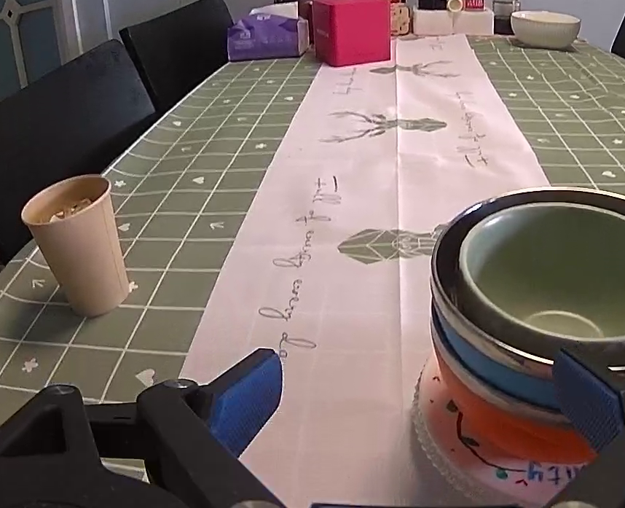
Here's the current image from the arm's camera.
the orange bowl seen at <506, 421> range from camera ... 201mm
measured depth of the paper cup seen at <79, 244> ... 361mm
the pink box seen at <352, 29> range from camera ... 914mm
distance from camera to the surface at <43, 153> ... 589mm
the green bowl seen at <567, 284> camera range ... 234mm
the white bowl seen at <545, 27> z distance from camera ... 932mm
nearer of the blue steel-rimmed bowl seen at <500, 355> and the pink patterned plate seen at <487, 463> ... the blue steel-rimmed bowl
